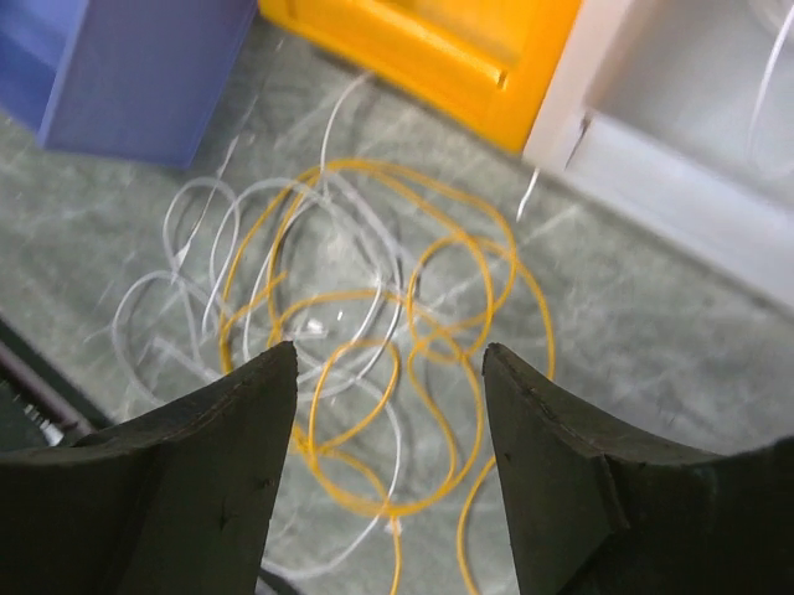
### For the blue bin at (106, 77) to come late in a sideways sweep across the picture, which side should the sweep start on, left or right?
right

### Cutting the print down the middle and keeping only the left piece, would you still have most of the blue bin at (106, 77)?
yes

